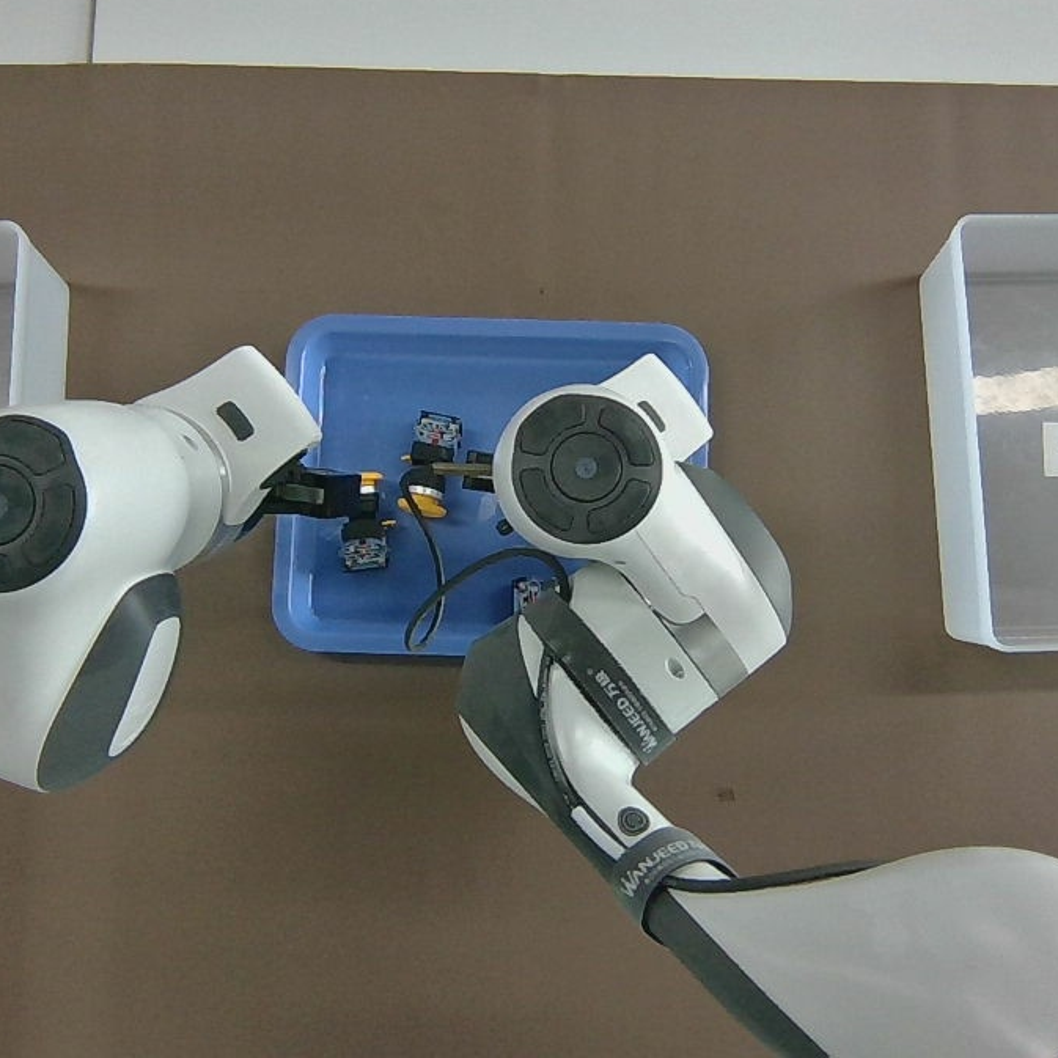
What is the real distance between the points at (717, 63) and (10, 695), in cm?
76.4
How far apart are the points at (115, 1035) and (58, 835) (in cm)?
15.7
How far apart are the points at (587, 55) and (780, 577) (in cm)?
58.4
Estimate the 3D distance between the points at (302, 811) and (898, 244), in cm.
67.9
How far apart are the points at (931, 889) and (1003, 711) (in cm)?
51.1
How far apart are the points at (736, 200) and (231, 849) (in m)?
0.675
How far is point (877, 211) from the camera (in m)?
0.923
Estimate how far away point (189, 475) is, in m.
0.523
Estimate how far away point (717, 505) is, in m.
0.533
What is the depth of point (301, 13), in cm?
93.8
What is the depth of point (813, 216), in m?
0.921
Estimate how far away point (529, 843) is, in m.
0.846
